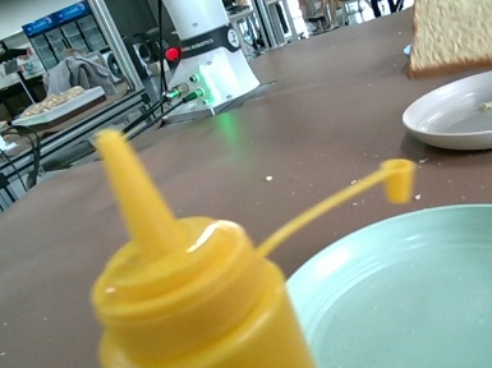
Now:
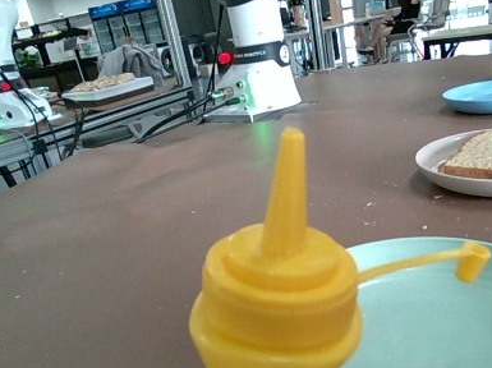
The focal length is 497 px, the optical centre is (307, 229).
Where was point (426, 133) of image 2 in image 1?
[396, 94]
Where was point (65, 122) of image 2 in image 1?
[22, 150]
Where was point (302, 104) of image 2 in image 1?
[261, 86]
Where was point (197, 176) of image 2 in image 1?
[168, 184]
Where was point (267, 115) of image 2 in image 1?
[228, 105]
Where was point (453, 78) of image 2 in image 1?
[409, 31]
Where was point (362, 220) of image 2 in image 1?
[349, 201]
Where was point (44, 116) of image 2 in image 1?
out of view
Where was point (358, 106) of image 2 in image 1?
[319, 78]
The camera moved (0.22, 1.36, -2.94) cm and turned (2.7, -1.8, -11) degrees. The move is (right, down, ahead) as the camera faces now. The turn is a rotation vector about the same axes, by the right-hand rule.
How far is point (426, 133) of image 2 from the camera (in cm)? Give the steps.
In image 1: (396, 94)
Lens distortion: small
With the camera's turn undone = (396, 94) rotated by (-2.7, 1.8, 11) degrees = (433, 139)
Disparity in x = 433 - 426 = 7 px, too small to triangulate
Estimated depth: about 76.1 cm
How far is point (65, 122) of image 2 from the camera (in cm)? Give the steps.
In image 1: (22, 150)
Lens distortion: small
With the camera's turn undone = (22, 150) rotated by (-2.7, 1.8, 11) degrees = (62, 125)
Disparity in x = 62 - 65 = -3 px, too small to triangulate
Estimated depth: about 157.3 cm
